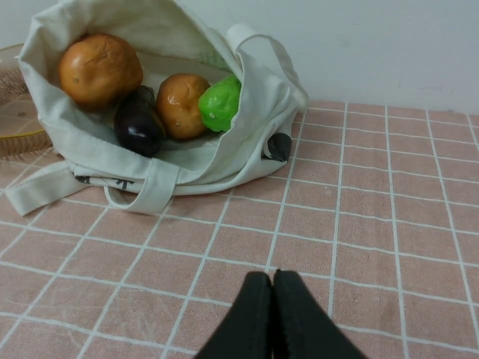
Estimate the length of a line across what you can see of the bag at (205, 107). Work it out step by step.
Real size ~ 27.0 cm
Endpoints: (36, 107), (306, 107)
Apparent size = 306 - 36 = 270 px
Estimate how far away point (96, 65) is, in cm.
38.9
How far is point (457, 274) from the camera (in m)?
0.351
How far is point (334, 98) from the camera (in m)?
0.593
